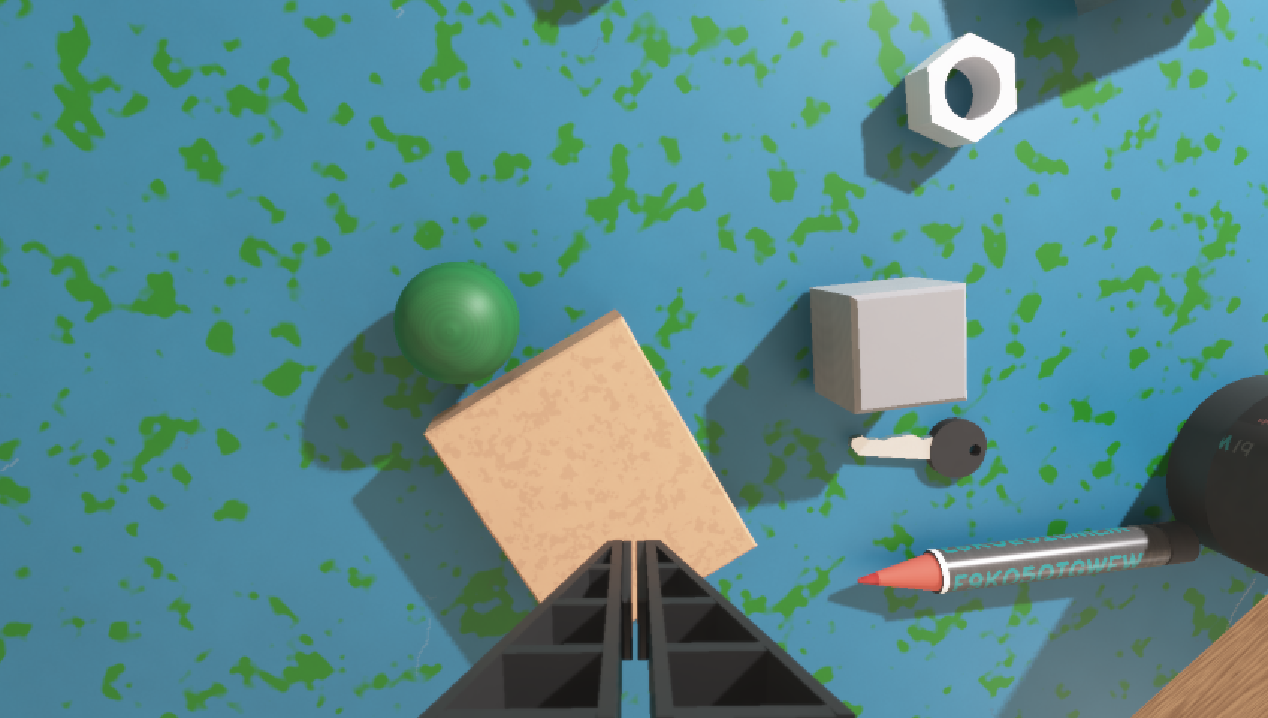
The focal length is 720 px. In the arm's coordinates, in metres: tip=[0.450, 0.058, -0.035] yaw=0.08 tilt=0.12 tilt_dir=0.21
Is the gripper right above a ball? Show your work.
Ball: pixel (456, 322)
Spot straight below the gripper: (612, 488)
Error right in the image ≈ -0.038 m
Error up in the image ≈ 0.049 m
Image right, in the arm's axes = (cos(yaw), sin(yaw)) = (cos(0.08), sin(0.08)) = (0.997, 0.080)
Image up, in the arm's axes = (-sin(yaw), cos(yaw)) = (-0.080, 0.997)
Move = error right × image right + error up × image up = -0.038 × (0.997, 0.080) + 0.049 × (-0.080, 0.997) = (-0.042, 0.046) m
Target = tip + move = (0.450, 0.058) + (-0.042, 0.046) = (0.408, 0.104) m
Distance to move = √((-0.042)² + 0.046²) = 0.062 m
Lined up (within 0.02 m)? 0.062 ≥ 0.02, so no
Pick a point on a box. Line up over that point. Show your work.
Box: pixel (586, 462)
Spot straight below the gripper: (612, 488)
Error right in the image ≈ -0.007 m
Error up in the image ≈ 0.008 m
Image right, in the arm's axes = (cos(yaw), sin(yaw)) = (cos(0.08), sin(0.08)) = (0.997, 0.080)
Image up, in the arm's axes = (-sin(yaw), cos(yaw)) = (-0.080, 0.997)
Move = error right × image right + error up × image up = -0.007 × (0.997, 0.080) + 0.008 × (-0.080, 0.997) = (-0.008, 0.007) m
Target = tip + move = (0.450, 0.058) + (-0.008, 0.007) = (0.442, 0.065) m
Distance to move = √((-0.008)² + 0.007²) = 0.011 m
Lined up before the move (within 0.02 m)? 0.011 < 0.02, so yes
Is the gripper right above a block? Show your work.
Block: pixel (890, 343)
Spot straight below the gripper: (612, 488)
Error right in the image ≈ 0.074 m
Error up in the image ≈ 0.040 m
Image right, in the arm's axes = (cos(yaw), sin(yaw)) = (cos(0.08), sin(0.08)) = (0.997, 0.080)
Image up, in the arm's axes = (-sin(yaw), cos(yaw)) = (-0.080, 0.997)
Move = error right × image right + error up × image up = 0.074 × (0.997, 0.080) + 0.040 × (-0.080, 0.997) = (0.071, 0.046) m
Target = tip + move = (0.450, 0.058) + (0.071, 0.046) = (0.521, 0.104) m
Distance to move = √(0.071² + 0.046²) = 0.085 m
Lined up (within 0.02 m)? 0.085 ≥ 0.02, so no
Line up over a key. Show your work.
Key: pixel (932, 448)
Spot straight below the gripper: (612, 488)
Error right in the image ≈ 0.104 m
Error up in the image ≈ 0.002 m
Image right, in the arm's axes = (cos(yaw), sin(yaw)) = (cos(0.08), sin(0.08)) = (0.997, 0.080)
Image up, in the arm's axes = (-sin(yaw), cos(yaw)) = (-0.080, 0.997)
Move = error right × image right + error up × image up = 0.104 × (0.997, 0.080) + 0.002 × (-0.080, 0.997) = (0.104, 0.010) m
Target = tip + move = (0.450, 0.058) + (0.104, 0.010) = (0.554, 0.068) m
Distance to move = √(0.104² + 0.010²) = 0.104 m
Lined up before the move (within 0.02 m)? 0.104 ≥ 0.02, so no
